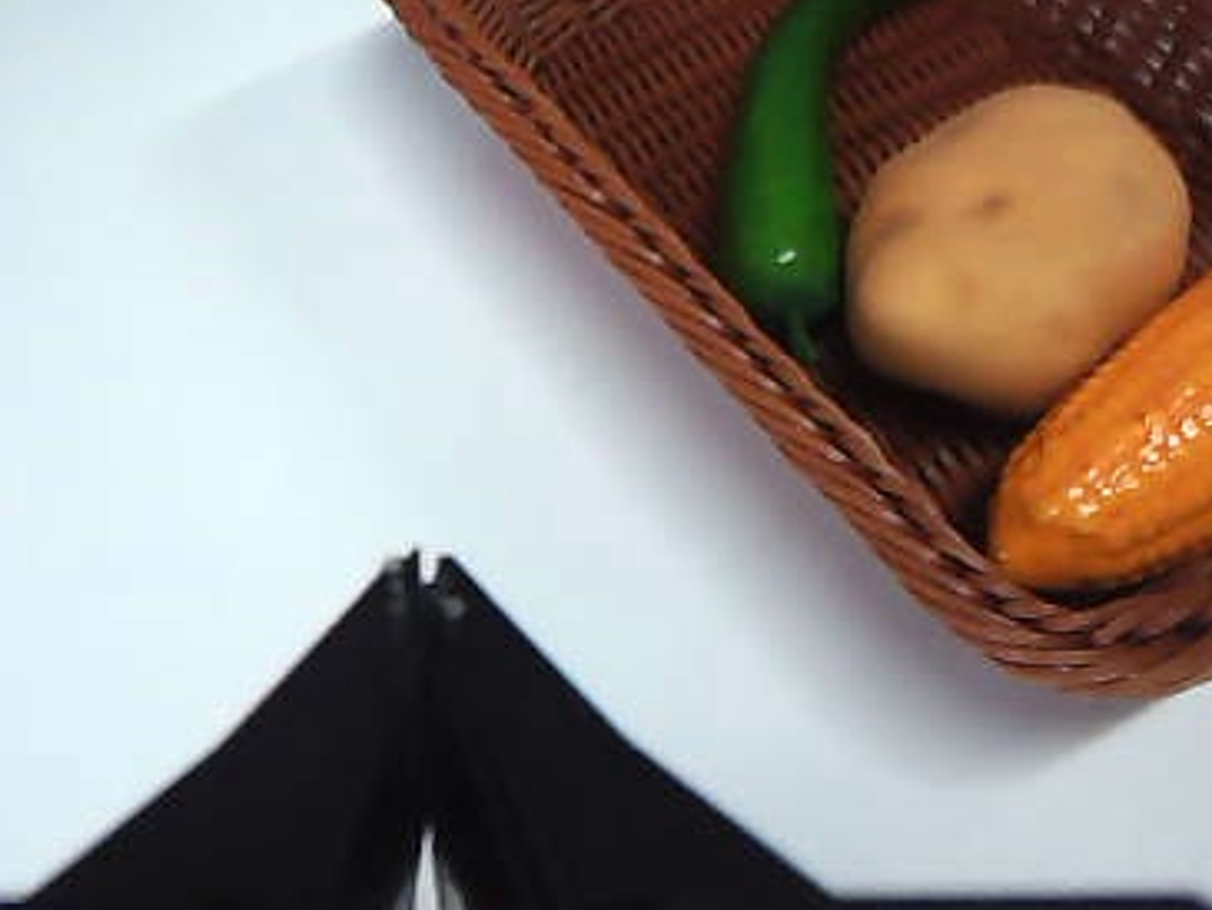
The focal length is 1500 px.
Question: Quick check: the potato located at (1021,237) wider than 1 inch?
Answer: yes

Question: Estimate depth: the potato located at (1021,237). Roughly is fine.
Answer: about 13 inches

